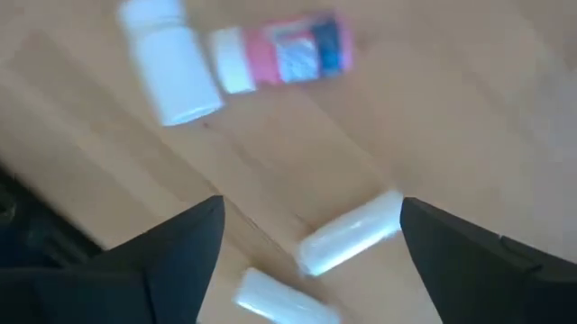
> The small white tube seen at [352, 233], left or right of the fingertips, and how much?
right by 0.033 m
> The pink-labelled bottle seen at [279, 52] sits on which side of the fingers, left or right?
left
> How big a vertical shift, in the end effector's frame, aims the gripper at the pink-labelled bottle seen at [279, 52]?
up by 0.055 m
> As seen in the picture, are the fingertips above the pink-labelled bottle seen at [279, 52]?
no
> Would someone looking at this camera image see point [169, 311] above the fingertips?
no
